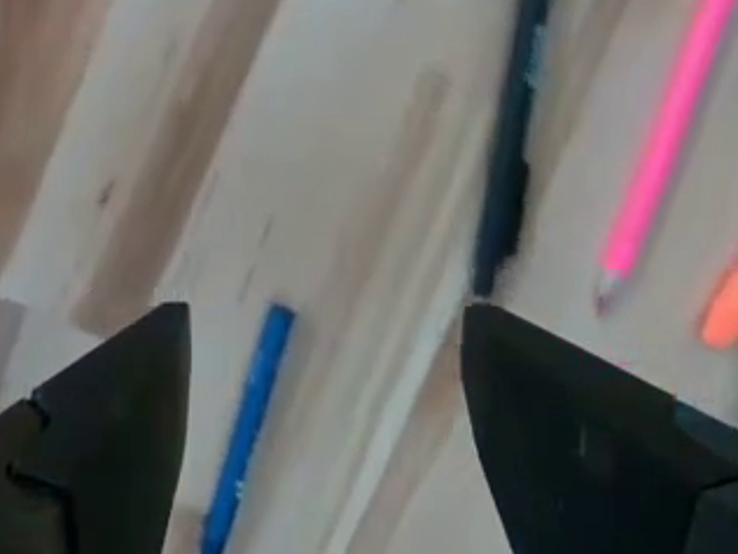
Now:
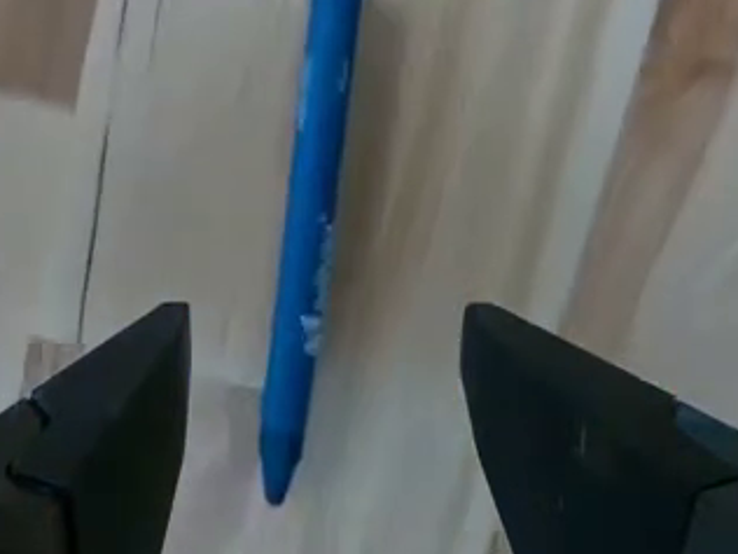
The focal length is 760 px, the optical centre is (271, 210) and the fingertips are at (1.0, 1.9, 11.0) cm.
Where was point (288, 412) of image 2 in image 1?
[220, 528]
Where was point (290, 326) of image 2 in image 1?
[229, 483]
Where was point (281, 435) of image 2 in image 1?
[214, 540]
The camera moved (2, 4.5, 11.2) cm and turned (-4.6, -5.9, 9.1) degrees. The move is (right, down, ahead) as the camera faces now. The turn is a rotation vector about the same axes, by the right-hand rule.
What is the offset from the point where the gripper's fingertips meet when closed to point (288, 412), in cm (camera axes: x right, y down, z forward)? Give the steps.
Same point in image 1: (220, 528)
Lens distortion: small
Corrected for the turn = (220, 528) rotated by (4.6, 5.9, -9.1) degrees = (343, 457)
Shift in x = 343 − 288 = 55 px
Pixels from centre = 343 − 271 = 72 px
Depth = (focal length × move right − pixels from centre × move ahead) / shift = (760 × 2 − 72 × 11.2) / 55 = (1520 − 806.4) / 55 = 713.6 / 55 = 13.0 cm
Right of the camera = (x − centre x) × depth / focal length = (288 − 271) × 13.0 / 760 = 0.3 cm
Down from the camera = (y − centre y) × depth / focal length = (412 − 210) × 13.0 / 760 = 3.5 cm
Offset = (right, down, depth) − fingertips = (0.3, 3.5, 13.0) − (1.0, 1.9, 11.0) = (-0.7, 1.6, 2.0) cm
Would the fingertips close on that exact spot? no
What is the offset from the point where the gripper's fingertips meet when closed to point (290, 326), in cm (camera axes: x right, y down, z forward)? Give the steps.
Same point in image 1: (229, 483)
Lens distortion: small
Corrected for the turn = (229, 483) rotated by (4.6, 5.9, -9.1) degrees = (345, 414)
Shift in y = 414 − 326 = 88 px
Pixels from centre = 414 − 210 = 204 px
Depth = (focal length × move down − pixels from centre × move ahead) / shift = (760 × 4.5 − 204 × 11.2) / 88 = (3420 − 2284.8) / 88 = 1135.2 / 88 = 12.9 cm
Right of the camera = (x − centre x) × depth / focal length = (290 − 271) × 12.9 / 760 = 0.3 cm
Down from the camera = (y − centre y) × depth / focal length = (326 − 210) × 12.9 / 760 = 2.0 cm
Offset = (right, down, depth) − fingertips = (0.3, 2.0, 12.9) − (1.0, 1.9, 11.0) = (-0.7, 0.1, 1.9) cm
Would the fingertips close on that exact spot? no
